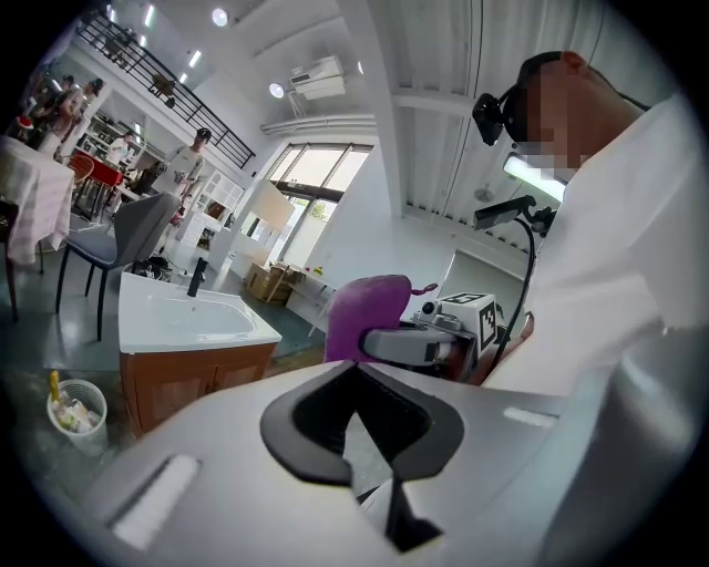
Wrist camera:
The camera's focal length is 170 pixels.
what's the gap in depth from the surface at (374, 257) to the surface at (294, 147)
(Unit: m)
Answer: Approx. 2.10 metres
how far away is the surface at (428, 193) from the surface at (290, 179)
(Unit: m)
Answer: Approx. 4.25 metres
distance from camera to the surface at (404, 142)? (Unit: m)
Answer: Approx. 1.58 metres
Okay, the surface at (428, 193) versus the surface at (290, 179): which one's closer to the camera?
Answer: The surface at (428, 193)
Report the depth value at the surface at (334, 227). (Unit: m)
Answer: Approx. 3.41 metres
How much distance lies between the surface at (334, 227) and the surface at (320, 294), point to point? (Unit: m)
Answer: Approx. 1.43 metres
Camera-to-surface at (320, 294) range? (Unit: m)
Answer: Approx. 3.02 metres
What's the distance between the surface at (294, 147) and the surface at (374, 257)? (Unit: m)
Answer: Approx. 5.71 metres
